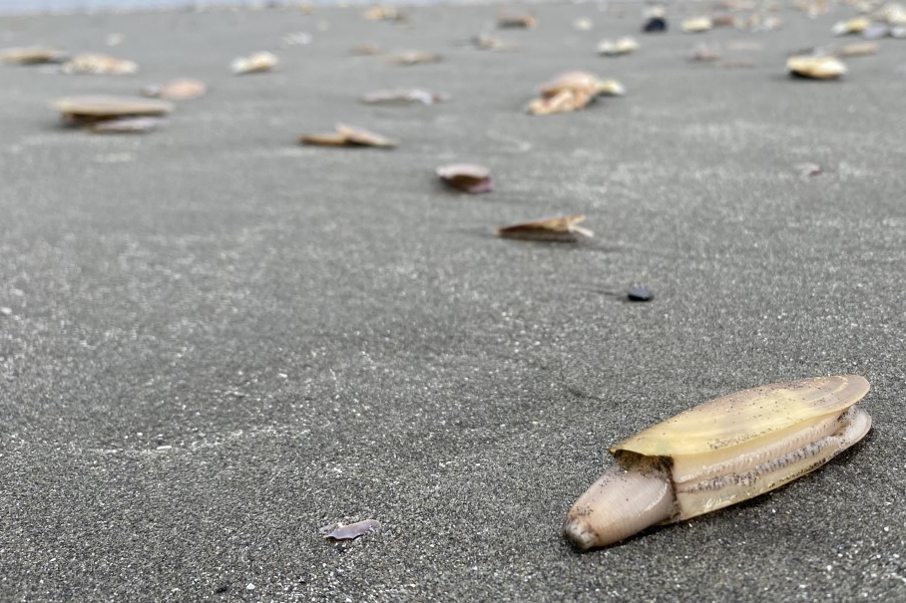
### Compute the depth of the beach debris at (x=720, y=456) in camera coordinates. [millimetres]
451 millimetres

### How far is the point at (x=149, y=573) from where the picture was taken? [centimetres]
43.7 centimetres

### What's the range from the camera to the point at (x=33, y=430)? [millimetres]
538 millimetres

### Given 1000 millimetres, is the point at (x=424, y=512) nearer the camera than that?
Yep

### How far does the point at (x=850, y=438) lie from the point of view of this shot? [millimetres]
483 millimetres

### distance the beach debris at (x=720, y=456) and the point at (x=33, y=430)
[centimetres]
30.9 centimetres

